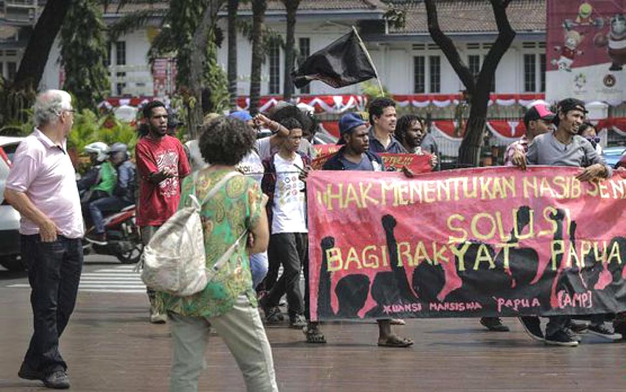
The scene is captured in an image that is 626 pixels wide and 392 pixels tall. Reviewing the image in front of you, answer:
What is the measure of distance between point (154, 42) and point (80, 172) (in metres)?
26.6

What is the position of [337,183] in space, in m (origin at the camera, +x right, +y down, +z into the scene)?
(0.18, -0.09, 10.61)

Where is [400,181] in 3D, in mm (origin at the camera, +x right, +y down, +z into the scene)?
(646, -104, 10680)

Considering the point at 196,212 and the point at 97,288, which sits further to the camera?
the point at 97,288

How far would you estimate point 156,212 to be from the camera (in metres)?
11.9

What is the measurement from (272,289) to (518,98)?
170ft

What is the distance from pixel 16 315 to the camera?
1336 cm

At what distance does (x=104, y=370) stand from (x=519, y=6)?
57.1 m

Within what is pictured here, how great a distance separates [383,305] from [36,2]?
24.9 m

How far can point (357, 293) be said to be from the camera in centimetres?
1056

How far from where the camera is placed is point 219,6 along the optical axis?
2977cm

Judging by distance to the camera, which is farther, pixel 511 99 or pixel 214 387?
pixel 511 99

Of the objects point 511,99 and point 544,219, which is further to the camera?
point 511,99

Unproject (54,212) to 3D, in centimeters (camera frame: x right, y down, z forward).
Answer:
(-155, 10, 863)

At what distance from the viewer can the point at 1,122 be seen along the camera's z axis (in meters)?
29.4

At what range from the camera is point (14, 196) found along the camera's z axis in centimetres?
849

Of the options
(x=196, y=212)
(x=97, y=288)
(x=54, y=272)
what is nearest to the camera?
(x=196, y=212)

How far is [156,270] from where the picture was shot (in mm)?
6891

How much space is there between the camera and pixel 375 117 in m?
11.6

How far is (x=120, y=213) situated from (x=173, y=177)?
7.84 metres

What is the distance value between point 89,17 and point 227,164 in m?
54.8

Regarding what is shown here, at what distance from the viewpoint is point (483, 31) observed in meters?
62.9

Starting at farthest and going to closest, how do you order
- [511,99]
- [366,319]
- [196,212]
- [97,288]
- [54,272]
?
[511,99] → [97,288] → [366,319] → [54,272] → [196,212]
